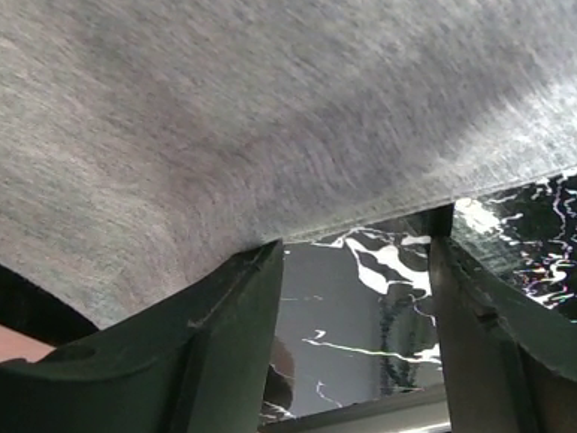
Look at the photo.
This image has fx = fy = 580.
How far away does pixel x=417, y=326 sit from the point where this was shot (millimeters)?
Approx. 187 mm.
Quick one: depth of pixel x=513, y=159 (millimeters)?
Approx. 109 mm.
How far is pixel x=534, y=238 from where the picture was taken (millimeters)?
Approx. 141 mm.
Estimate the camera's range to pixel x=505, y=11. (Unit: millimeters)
Approx. 86 mm.
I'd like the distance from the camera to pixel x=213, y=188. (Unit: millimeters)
Approx. 132 mm.
